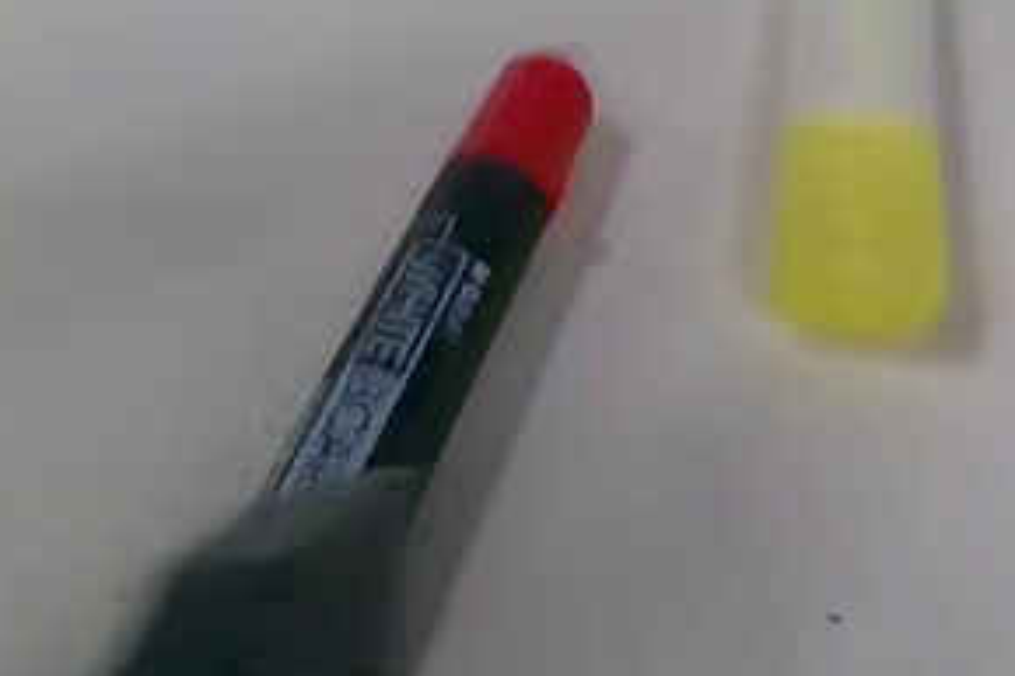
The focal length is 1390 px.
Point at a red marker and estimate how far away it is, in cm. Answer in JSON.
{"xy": [393, 390], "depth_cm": 17.6}
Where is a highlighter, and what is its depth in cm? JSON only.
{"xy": [862, 232], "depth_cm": 20.9}
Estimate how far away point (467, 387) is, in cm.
18.7
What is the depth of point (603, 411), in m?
0.199
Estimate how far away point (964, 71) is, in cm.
25.0
